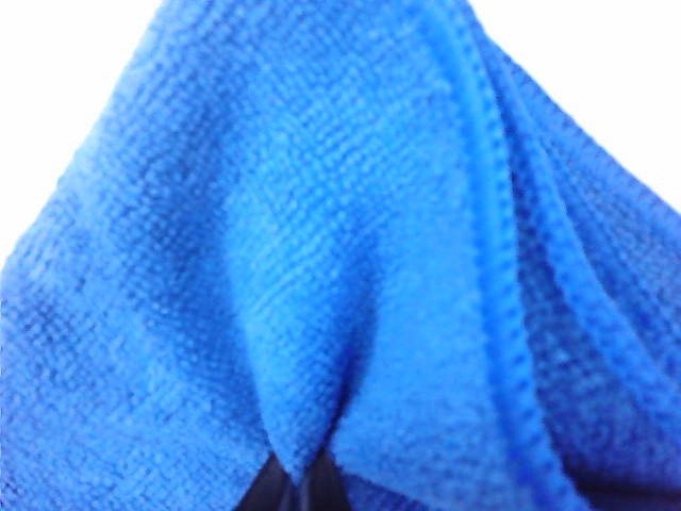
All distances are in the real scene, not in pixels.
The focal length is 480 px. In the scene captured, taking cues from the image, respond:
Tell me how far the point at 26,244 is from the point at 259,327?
4.5 cm

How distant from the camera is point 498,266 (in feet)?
0.273

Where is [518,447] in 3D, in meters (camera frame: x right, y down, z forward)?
(0.030, 0.033, 0.083)

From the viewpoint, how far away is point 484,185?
8.3cm

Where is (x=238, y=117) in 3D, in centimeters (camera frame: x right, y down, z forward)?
(-1.8, -2.3, 8.3)

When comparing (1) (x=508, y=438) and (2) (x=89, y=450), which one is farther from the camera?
(2) (x=89, y=450)

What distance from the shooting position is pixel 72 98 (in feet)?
0.343

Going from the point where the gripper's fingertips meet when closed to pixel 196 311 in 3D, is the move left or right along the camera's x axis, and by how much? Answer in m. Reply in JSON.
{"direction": "left", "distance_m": 0.020}

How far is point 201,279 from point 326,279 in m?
0.024

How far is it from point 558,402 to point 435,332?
0.027m

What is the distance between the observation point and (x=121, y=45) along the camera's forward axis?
10.2 cm

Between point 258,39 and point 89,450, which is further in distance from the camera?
point 89,450

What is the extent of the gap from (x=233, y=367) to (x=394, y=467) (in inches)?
1.40

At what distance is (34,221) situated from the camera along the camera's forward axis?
0.089 metres

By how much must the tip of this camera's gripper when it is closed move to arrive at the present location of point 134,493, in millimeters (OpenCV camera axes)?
(-37, 15, 10)

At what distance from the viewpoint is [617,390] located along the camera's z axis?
0.299 ft

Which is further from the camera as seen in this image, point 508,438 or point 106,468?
point 106,468

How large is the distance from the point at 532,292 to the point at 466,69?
1.60 inches

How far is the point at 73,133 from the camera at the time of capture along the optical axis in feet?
0.346

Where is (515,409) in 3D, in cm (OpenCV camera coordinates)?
(2.9, 2.7, 8.3)

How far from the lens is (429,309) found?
86 millimetres

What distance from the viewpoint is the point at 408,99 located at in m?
0.083

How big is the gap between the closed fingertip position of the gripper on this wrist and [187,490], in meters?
0.030
